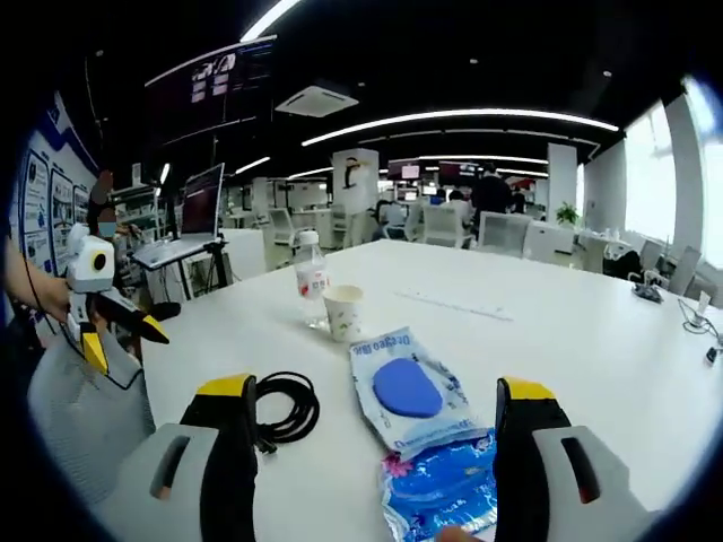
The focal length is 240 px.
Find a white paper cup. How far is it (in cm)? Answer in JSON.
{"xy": [340, 324], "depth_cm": 38.1}
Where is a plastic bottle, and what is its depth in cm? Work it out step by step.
Position in the image: (310, 264)
Endpoints: (298, 282), (328, 277)
Span in pixels = √((328 - 298)² + (282 - 277)²) = 30 px
Actual span ≈ 5.5 cm
Distance from the camera = focal length × actual span / span in pixels = 240 × 5.5 / 30 = 44.0 cm
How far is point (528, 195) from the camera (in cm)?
470.4
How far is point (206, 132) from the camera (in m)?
0.547
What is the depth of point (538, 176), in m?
4.496
